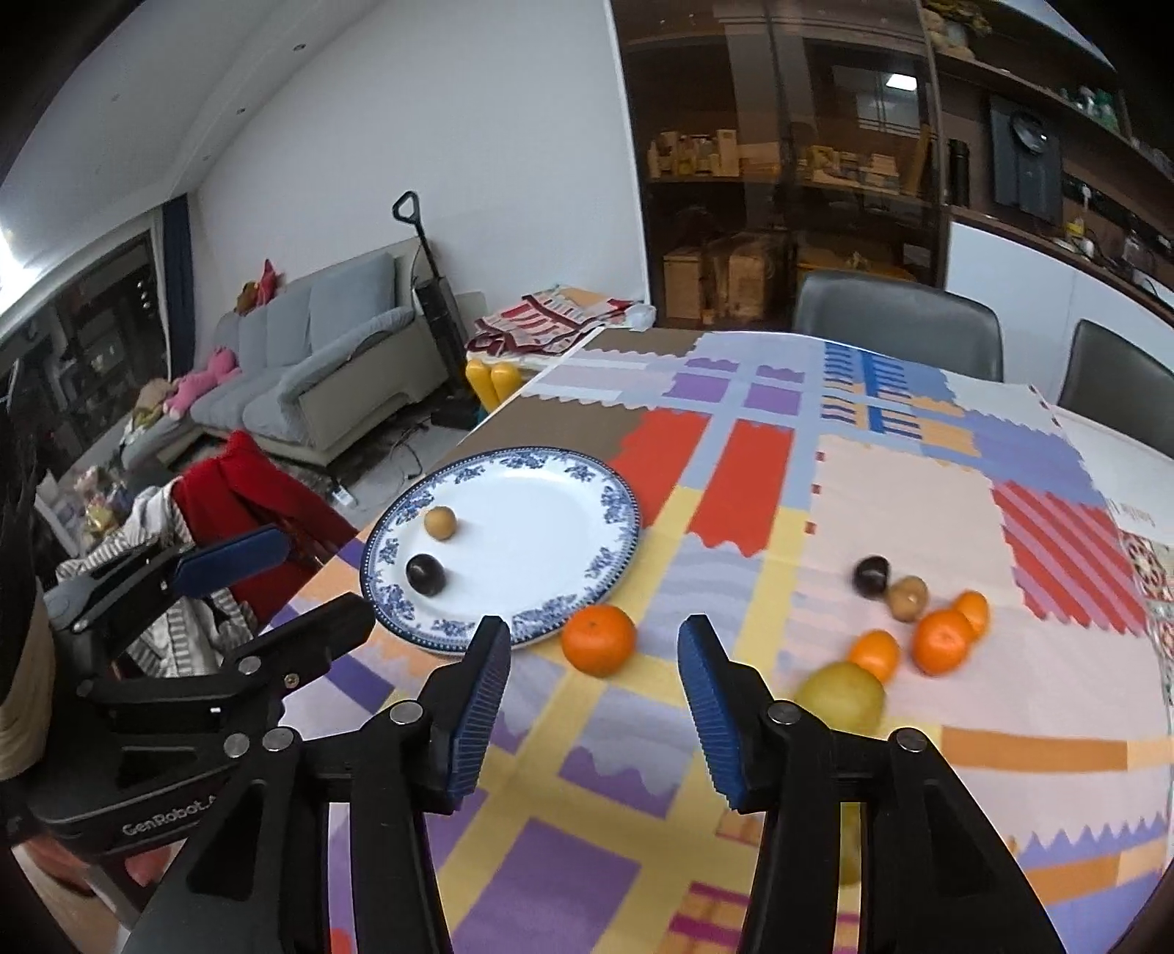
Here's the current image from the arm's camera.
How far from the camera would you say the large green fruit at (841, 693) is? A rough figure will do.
17 centimeters
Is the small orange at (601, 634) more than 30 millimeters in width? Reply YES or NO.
YES
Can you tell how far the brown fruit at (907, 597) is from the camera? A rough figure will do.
22 centimeters
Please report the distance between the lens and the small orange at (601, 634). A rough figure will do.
23 centimeters
